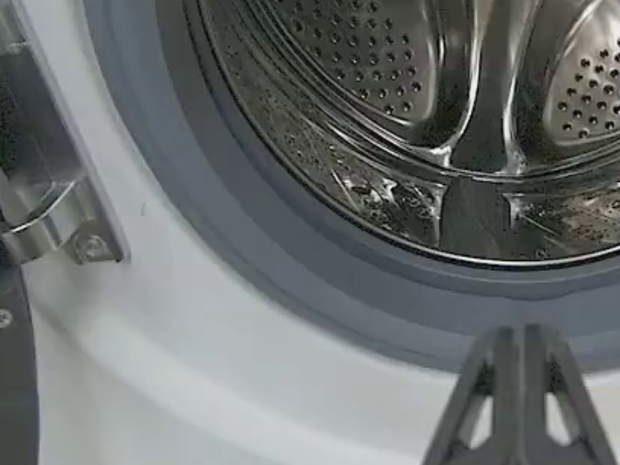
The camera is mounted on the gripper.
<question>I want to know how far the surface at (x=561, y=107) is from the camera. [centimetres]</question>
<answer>69.2cm</answer>
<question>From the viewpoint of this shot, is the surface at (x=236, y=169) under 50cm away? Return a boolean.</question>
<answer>true</answer>
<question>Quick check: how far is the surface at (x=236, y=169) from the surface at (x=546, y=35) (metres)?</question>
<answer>0.410m</answer>
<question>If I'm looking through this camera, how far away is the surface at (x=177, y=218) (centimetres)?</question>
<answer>37.0cm</answer>
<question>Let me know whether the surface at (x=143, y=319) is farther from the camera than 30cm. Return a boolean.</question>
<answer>true</answer>
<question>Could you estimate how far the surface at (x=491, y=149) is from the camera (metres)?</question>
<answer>0.713m</answer>
